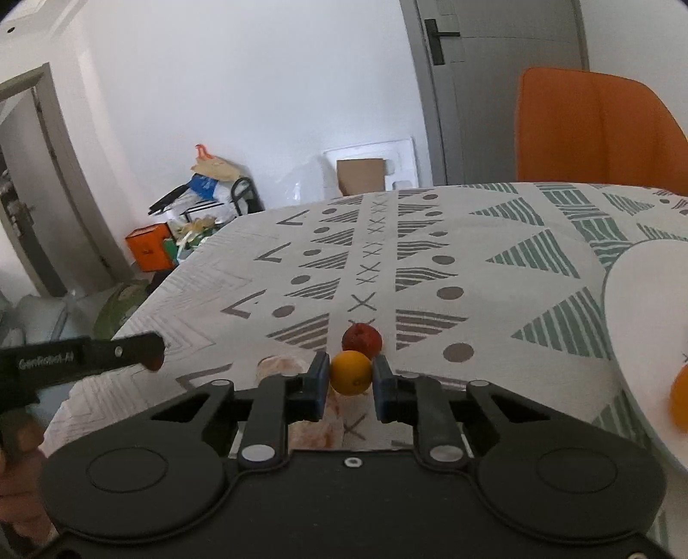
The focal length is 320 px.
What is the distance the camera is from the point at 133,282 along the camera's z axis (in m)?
2.186

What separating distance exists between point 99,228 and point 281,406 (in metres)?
2.835

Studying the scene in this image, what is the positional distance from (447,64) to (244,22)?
104.6 centimetres

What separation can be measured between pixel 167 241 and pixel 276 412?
2.258m

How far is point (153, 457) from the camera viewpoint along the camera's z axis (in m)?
0.048

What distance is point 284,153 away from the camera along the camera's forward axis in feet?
5.298

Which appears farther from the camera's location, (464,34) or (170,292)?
(464,34)

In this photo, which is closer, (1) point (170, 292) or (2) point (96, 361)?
(2) point (96, 361)

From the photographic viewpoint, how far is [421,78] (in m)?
1.236

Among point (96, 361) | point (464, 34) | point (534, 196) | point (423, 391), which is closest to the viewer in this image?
point (423, 391)

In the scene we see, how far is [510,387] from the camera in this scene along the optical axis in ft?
0.515

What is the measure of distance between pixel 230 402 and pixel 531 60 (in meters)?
1.667

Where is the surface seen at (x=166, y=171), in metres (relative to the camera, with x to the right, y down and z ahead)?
(-1.246, -0.755, 1.788)

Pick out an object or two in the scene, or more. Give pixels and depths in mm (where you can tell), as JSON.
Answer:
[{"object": "white plate", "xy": [645, 310]}, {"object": "small orange fruit", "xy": [351, 372], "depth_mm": 125}, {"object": "red fruit", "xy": [362, 339], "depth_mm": 193}, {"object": "orange chair", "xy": [593, 128], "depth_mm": 465}]

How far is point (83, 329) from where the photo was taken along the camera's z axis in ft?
5.999

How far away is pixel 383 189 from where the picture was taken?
1574 mm

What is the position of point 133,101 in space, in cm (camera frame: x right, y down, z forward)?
(-144.6, -120.8, 148.0)

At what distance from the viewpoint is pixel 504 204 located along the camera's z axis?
1.037 feet
